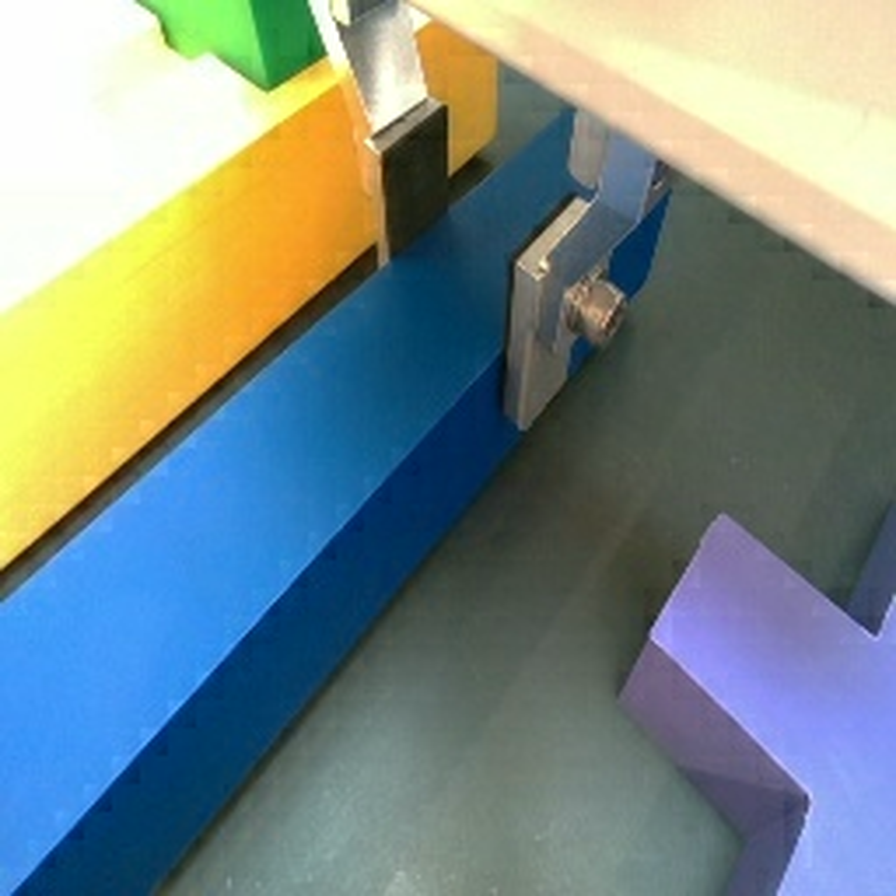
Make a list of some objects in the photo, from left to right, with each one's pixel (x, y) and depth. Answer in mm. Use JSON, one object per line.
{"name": "yellow block", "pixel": [208, 208], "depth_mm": 152}
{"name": "purple block", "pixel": [771, 698], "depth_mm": 102}

